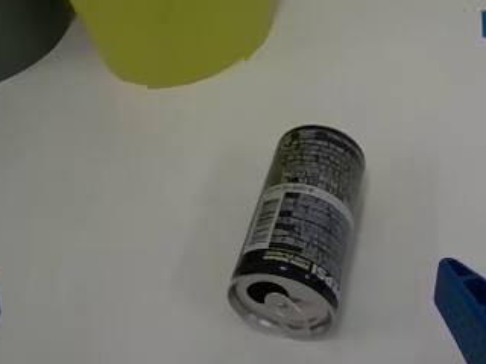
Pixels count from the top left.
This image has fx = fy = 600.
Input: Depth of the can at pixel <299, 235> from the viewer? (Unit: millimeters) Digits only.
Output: 283
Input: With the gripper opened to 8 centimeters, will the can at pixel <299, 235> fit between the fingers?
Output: yes
